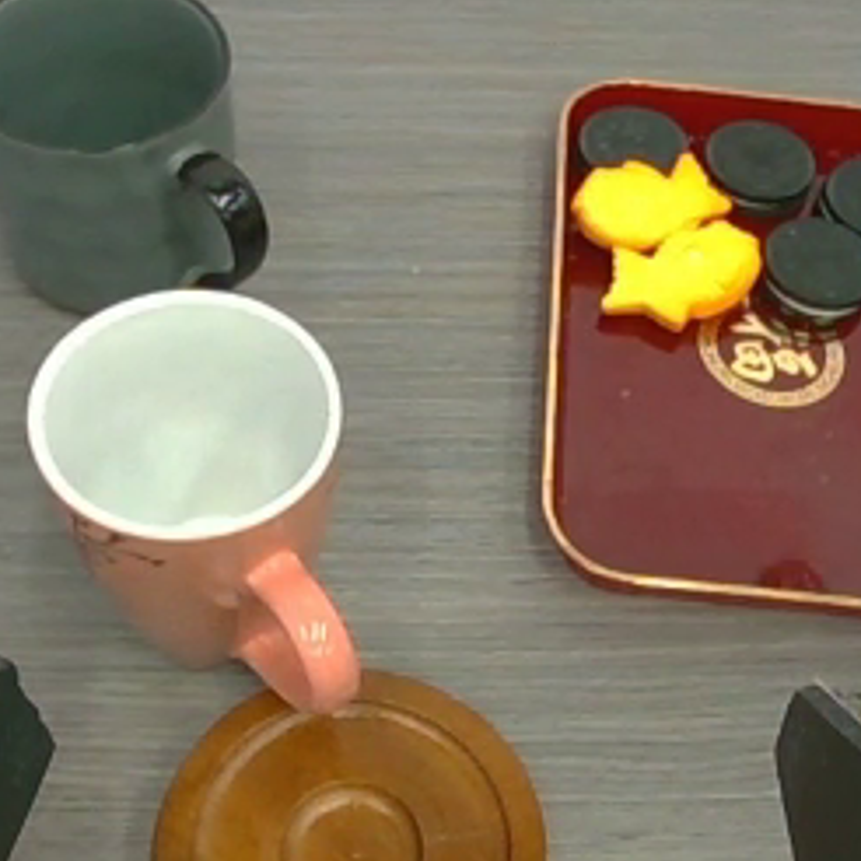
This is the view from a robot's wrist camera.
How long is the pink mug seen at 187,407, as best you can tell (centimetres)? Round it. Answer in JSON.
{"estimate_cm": 11}
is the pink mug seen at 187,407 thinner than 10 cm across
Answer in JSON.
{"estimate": true}
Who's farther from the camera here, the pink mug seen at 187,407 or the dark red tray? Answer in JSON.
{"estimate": "dark red tray"}
